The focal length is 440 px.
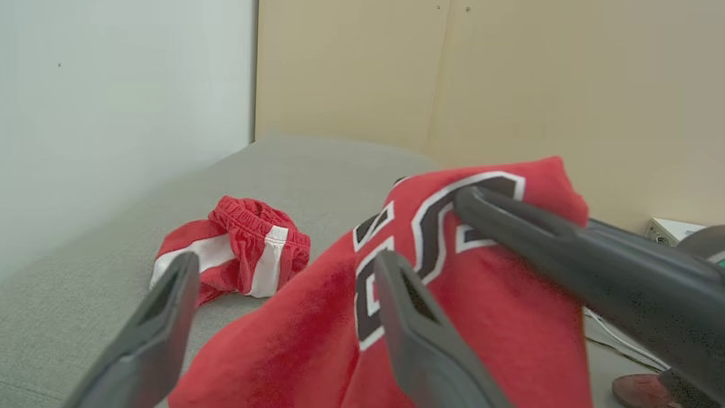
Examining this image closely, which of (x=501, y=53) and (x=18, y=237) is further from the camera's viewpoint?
(x=501, y=53)

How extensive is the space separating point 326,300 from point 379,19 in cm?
141.8

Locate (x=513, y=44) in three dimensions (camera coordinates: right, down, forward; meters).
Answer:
(0.443, -0.471, 1.476)

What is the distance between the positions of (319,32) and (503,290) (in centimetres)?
142.5

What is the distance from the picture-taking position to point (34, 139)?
0.565 meters

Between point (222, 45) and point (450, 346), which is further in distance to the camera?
point (222, 45)

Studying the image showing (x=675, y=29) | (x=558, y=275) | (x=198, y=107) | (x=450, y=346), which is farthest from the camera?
(x=675, y=29)

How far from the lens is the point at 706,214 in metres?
1.576

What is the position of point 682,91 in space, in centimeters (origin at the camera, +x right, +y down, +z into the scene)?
(93.2, -32.6, 149.5)

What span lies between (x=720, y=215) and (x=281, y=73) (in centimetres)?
143.8

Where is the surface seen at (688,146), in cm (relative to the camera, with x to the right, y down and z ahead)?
(98.7, -16.9, 154.0)

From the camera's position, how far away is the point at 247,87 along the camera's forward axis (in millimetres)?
1379

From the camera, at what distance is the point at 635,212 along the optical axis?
63.26 inches

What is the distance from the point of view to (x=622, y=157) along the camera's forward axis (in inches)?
61.47

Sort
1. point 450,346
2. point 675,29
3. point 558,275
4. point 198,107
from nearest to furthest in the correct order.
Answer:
point 450,346 < point 558,275 < point 198,107 < point 675,29

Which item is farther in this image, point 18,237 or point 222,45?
point 222,45

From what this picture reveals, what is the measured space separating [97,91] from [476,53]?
1139 millimetres

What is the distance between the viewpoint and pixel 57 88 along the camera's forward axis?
1.969 feet

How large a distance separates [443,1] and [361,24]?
242 mm

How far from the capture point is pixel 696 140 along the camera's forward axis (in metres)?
1.532

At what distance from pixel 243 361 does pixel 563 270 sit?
4.19 inches

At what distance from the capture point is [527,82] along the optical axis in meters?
1.505

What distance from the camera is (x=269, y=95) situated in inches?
58.83
